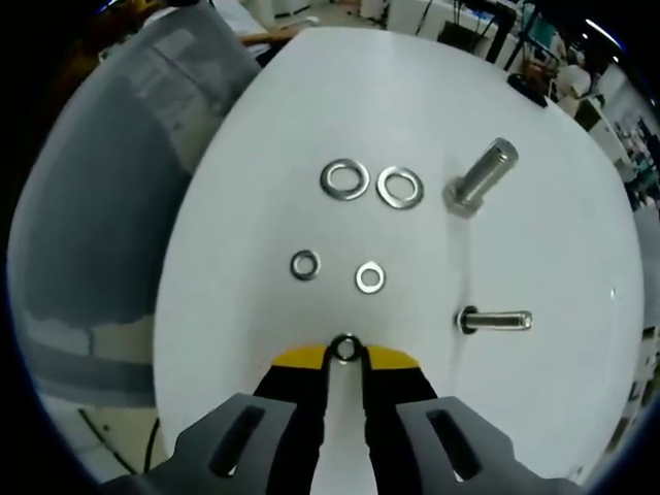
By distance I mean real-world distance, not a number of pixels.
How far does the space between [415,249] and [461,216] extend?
0.049 m

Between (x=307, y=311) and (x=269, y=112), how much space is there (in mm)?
184

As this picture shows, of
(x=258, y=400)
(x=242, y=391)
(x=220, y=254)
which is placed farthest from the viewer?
(x=220, y=254)

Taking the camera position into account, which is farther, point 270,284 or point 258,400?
point 270,284

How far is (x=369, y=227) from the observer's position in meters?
0.141

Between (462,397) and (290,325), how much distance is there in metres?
0.128

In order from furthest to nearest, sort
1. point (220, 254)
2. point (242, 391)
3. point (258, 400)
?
point (220, 254) → point (242, 391) → point (258, 400)

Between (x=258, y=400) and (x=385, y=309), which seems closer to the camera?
(x=258, y=400)

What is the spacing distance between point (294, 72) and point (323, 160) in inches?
6.41

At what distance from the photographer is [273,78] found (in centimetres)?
19.6

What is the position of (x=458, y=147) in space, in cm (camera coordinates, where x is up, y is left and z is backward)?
(9.5, -11.0, -16.2)

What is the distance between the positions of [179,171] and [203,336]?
148 mm

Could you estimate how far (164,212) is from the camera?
0.144 meters

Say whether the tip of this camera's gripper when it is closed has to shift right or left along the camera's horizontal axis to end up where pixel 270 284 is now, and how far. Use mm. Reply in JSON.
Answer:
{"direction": "left", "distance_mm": 46}

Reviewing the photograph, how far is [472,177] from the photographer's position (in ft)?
0.378

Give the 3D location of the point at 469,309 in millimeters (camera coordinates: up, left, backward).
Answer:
(-37, -85, -120)

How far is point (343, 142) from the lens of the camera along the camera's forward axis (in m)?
0.161

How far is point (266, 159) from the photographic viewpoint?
158mm

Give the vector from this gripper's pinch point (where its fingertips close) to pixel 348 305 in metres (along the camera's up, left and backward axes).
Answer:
(0.030, -0.002, -0.002)

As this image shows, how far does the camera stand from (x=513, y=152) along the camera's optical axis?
8.2cm

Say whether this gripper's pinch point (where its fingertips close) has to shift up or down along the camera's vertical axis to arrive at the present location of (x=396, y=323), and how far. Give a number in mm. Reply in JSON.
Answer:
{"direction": "up", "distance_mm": 19}

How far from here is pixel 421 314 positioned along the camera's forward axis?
0.411ft

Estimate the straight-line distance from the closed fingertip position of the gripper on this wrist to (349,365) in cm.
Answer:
1.0

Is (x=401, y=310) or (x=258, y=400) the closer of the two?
(x=258, y=400)

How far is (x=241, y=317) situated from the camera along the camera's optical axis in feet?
0.411

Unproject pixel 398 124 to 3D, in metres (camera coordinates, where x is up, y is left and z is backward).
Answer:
(0.116, -0.054, -0.168)

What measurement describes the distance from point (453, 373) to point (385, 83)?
0.927ft
